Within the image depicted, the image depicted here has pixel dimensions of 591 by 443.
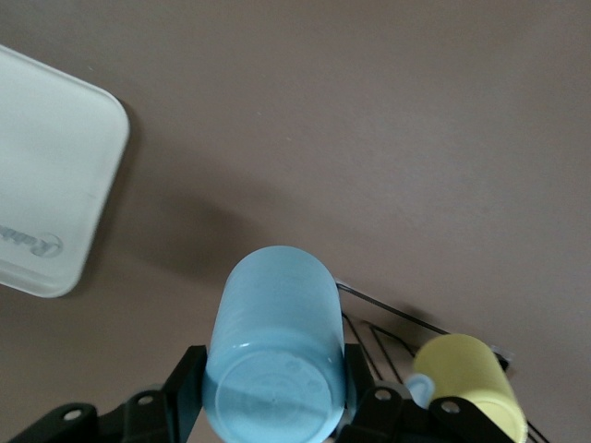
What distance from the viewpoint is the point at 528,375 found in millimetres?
428

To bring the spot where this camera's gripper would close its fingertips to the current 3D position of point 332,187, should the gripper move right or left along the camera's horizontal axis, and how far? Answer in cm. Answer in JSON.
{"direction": "right", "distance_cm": 4.6}

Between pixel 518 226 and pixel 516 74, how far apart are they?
160 millimetres

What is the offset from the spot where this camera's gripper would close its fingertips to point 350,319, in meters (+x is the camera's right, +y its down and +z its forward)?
(0.069, 0.043, 0.236)

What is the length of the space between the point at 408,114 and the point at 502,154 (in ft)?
0.37

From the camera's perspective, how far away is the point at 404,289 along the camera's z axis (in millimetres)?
398

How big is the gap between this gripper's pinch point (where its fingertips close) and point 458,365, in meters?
0.20

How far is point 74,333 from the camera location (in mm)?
385

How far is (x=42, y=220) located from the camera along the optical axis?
1.178ft

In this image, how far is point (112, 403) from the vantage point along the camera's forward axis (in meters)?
0.40

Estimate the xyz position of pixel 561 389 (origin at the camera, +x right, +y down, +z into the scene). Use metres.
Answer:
(0.322, 0.200, 0.434)

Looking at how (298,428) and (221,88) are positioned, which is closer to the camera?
(298,428)

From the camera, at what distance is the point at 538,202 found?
1.277 ft

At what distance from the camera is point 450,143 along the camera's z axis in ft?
1.22

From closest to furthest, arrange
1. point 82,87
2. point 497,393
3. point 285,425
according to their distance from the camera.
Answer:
point 285,425 < point 497,393 < point 82,87

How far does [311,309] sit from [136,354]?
0.33 m

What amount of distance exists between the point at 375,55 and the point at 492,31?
0.12m

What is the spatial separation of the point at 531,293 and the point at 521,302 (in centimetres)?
1.5

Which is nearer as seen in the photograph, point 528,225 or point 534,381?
point 528,225

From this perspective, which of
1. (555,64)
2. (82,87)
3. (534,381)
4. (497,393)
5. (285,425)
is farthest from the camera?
(534,381)

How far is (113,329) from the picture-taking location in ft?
1.27

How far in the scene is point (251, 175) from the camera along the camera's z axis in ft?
1.20

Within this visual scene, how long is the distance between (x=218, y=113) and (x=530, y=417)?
20.19 inches

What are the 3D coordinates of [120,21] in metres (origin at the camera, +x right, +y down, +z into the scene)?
(-0.167, -0.191, 0.332)

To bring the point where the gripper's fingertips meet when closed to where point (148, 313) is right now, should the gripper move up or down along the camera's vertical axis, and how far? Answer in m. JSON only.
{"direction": "down", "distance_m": 0.033}

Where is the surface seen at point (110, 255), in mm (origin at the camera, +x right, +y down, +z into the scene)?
(-197, 31, 372)

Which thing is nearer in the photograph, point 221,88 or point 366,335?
point 221,88
